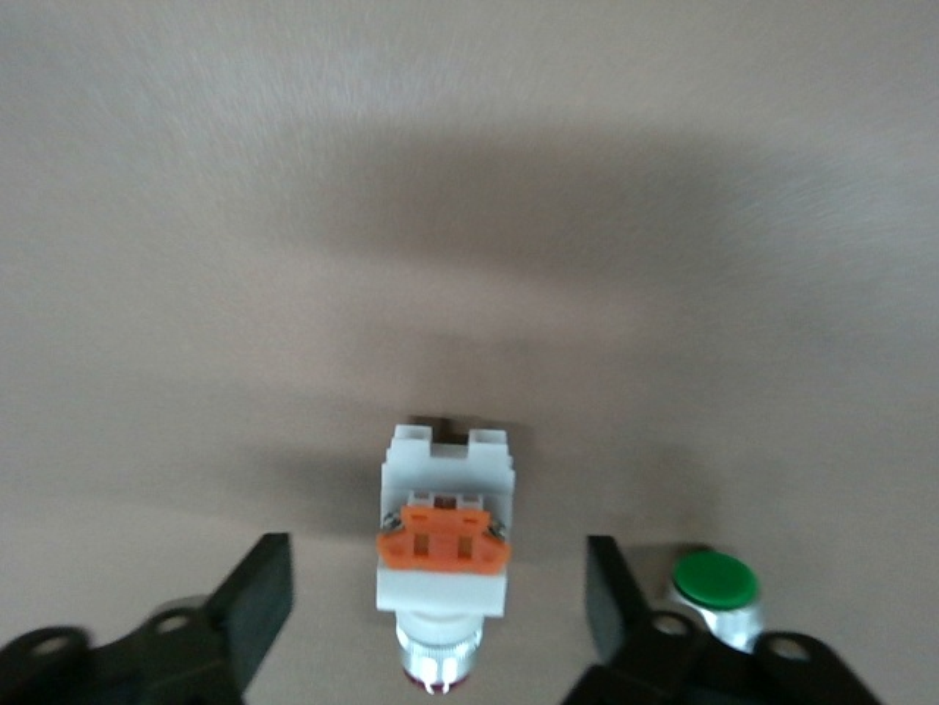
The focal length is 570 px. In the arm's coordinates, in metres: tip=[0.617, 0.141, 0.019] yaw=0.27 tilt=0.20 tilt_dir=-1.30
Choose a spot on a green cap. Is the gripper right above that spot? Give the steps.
Green cap: pixel (712, 579)
Going straight down, the gripper lands at: (438, 573)
Error right in the image: about 0.084 m
Error up in the image: about -0.011 m
Image right, in the arm's axes = (cos(yaw), sin(yaw)) = (cos(0.27), sin(0.27)) = (0.964, 0.267)
Image up, in the arm's axes = (-sin(yaw), cos(yaw)) = (-0.267, 0.964)
Move = error right * image right + error up * image up = 0.084 * (0.964, 0.267) + (-0.011) * (-0.267, 0.964) = (0.084, 0.012) m
Target = tip + move = (0.617, 0.141) + (0.084, 0.012) = (0.701, 0.153) m
Distance to move = sqrt(0.084^2 + 0.012^2) = 0.085 m
Lined up (within 0.02 m)? 0.085 >= 0.02, so no
